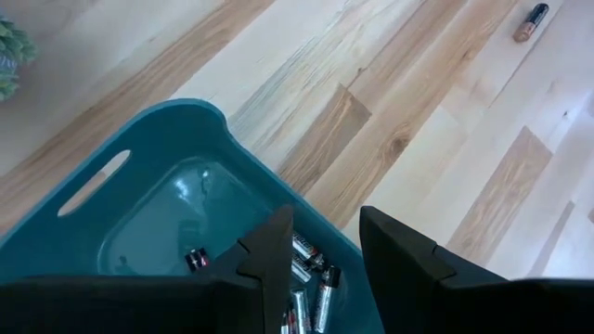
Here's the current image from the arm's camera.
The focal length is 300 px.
Question: Would it be a mistake to say the black-and-copper battery at [197, 258] is farther from the camera than the dark-and-copper cylindrical battery at [524, 32]?
Answer: Yes.

Question: To crop this photo so the dark-and-copper cylindrical battery at [524, 32] is cut out but the black-and-copper battery at [197, 258] stays in, which side should be trimmed: left or right?
Answer: Right.

Question: Suppose a person claims the black-and-copper battery at [197, 258] is farther from the lens than the dark-and-copper cylindrical battery at [524, 32]. Is that person wrong or right?
Answer: Wrong.

Question: If a spotlight crossed the photo starting at the right edge, would it light the dark-and-copper cylindrical battery at [524, 32] before or after lighting the centre?
Answer: Before.

Question: Looking at a transparency of this image from the side where it reads correctly, is the black-and-copper battery at [197, 258] to the left or right?
Answer: Left.

Question: Suppose the image is mirrored top-to-bottom; is the black-and-copper battery at [197, 258] then positioned lower in it than the dark-and-copper cylindrical battery at [524, 32]?
Answer: No.

